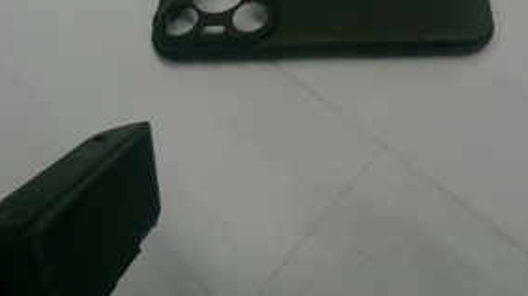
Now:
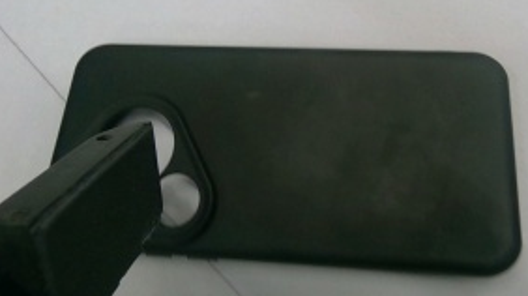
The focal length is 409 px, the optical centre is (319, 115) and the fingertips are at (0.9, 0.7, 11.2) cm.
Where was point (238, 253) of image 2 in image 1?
[296, 46]
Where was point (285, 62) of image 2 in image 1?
out of view
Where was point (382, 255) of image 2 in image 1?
[397, 39]
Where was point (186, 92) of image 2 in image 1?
out of view
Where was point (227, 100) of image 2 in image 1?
out of view
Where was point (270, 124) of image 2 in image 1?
out of view
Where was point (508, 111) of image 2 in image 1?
out of view
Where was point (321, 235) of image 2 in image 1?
[353, 30]
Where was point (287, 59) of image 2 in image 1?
out of view
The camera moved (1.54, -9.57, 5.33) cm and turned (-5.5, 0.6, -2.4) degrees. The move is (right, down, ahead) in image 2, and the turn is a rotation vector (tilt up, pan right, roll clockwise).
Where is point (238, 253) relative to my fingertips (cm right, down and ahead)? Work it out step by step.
Match in image 1: (296, 46)
Lens distortion: small
Corrected for the turn = (296, 46) rotated by (5.5, -0.6, 2.4) degrees = (295, 4)
Shift in y = 4 − 253 = -249 px
Pixels from centre = 4 − 115 = -111 px
Depth = (focal length × move down − pixels from centre × move ahead) ÷ shift = (409 × (-9.57) − (-111) × 5.33) ÷ (-249) = (-3914.13 − (-591.63)) ÷ (-249) = -3322.5 ÷ (-249) = 13.3 cm
Right of the camera = (x − centre x) × depth ÷ focal length = (238 − 319) × 13.3 ÷ 409 = -2.6 cm
Down from the camera = (y − centre y) × depth ÷ focal length = (253 − 115) × 13.3 ÷ 409 = 4.5 cm
Offset = (right, down, depth) − fingertips = (-2.6, 4.5, 13.3) − (0.9, 0.7, 11.2) = (-3.5, 3.8, 2.1) cm
Would the fingertips close on that exact spot? no
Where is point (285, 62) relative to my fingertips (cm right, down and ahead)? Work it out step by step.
Match in image 1: out of view, so can't triangulate
Depth by eye ≈ 15.2 cm
Right of the camera = (x − centre x) × depth ÷ focal length = (285 − 319) × 15.2 ÷ 409 = -1.3 cm
Down from the camera = (y − centre y) × depth ÷ focal length = (62 − 115) × 15.2 ÷ 409 = -2.0 cm
Offset = (right, down, depth) − fingertips = (-1.3, -2.0, 15.2) − (0.9, 0.7, 11.2) = (-2.2, -2.7, 4.0) cm
Would the fingertips close on that exact spot? no
